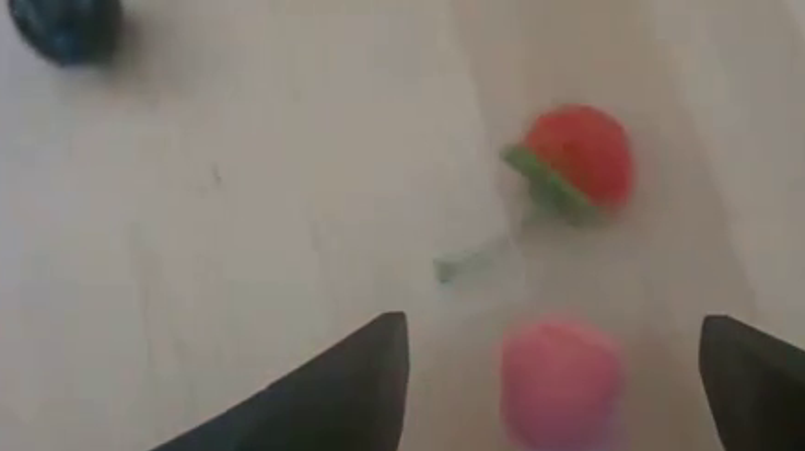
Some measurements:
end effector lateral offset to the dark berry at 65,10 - Left: 5 inches
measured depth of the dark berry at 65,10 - 6 inches
